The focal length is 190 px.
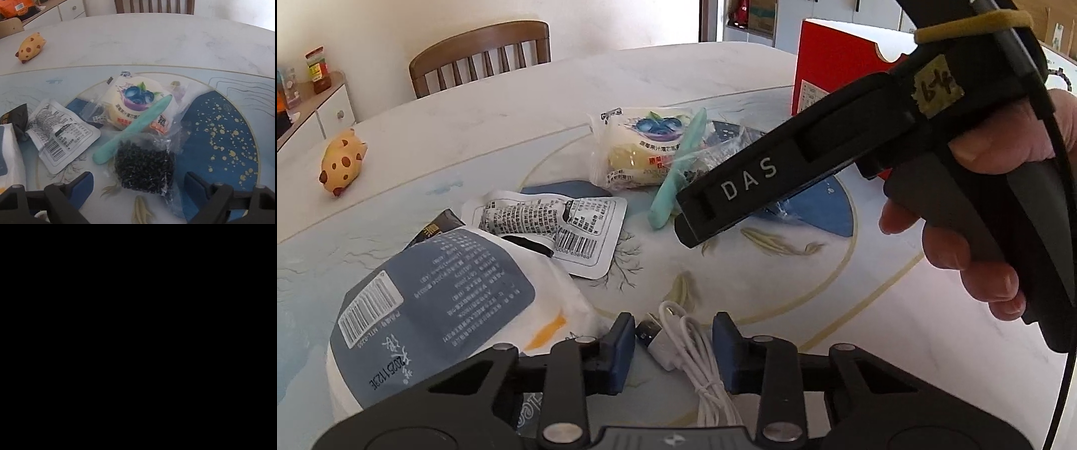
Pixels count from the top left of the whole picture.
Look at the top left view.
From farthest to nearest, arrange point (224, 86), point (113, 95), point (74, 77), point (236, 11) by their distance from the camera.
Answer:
point (236, 11) → point (74, 77) → point (224, 86) → point (113, 95)

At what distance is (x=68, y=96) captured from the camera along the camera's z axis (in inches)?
10.35

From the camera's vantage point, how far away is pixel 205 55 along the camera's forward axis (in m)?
0.31

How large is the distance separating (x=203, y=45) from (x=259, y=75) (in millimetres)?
123

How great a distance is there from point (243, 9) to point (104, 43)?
102.4cm

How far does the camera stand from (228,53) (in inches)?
12.42

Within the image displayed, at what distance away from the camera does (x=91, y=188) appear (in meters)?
0.12

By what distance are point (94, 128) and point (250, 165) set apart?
0.17 m

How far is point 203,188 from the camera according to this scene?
101 millimetres

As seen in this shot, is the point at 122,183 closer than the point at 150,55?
Yes

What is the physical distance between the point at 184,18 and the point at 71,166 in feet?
1.49

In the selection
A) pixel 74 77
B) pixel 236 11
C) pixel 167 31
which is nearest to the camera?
pixel 74 77

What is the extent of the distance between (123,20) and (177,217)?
0.49 metres

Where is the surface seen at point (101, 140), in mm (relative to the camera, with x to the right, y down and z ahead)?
(-39, 31, 201)

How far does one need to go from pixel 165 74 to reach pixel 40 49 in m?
0.33

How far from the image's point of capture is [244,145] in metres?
0.18

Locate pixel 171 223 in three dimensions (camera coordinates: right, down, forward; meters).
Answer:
(0.028, 0.090, 0.133)

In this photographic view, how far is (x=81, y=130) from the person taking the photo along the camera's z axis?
0.20 m

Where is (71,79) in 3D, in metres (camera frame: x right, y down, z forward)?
(-0.106, -0.053, 0.292)

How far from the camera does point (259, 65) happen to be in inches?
11.37

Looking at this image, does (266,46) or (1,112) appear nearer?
(1,112)

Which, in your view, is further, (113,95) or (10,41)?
(10,41)

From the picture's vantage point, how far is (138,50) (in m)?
0.34
